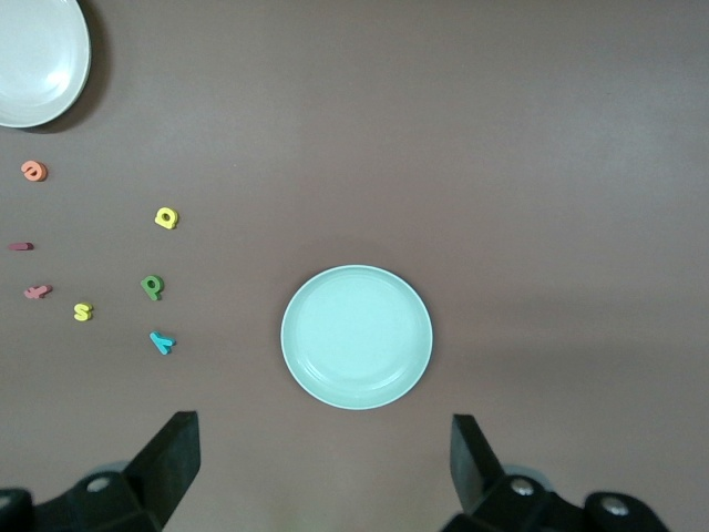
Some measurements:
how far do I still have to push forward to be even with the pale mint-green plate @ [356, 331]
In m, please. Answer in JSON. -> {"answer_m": 0.413}
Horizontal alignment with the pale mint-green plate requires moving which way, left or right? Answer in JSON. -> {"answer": "right"}
